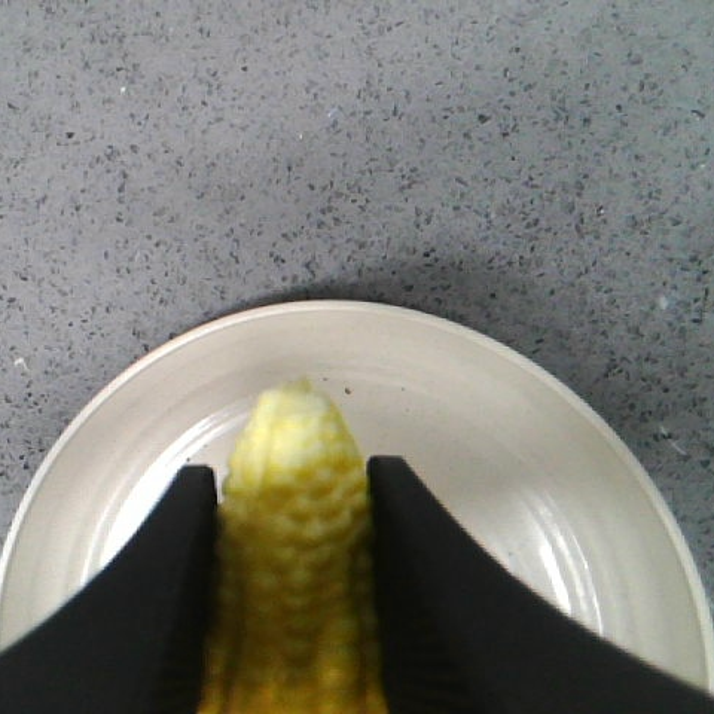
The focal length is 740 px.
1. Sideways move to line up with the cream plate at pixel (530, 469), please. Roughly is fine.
Right by 7 centimeters.
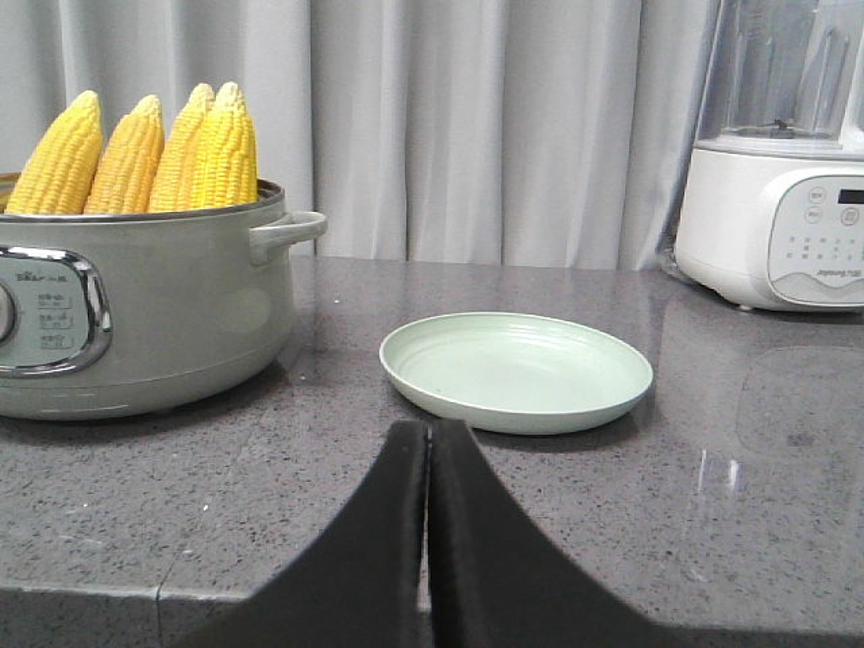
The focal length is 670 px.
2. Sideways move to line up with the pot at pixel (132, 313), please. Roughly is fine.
Left by 17 centimeters.
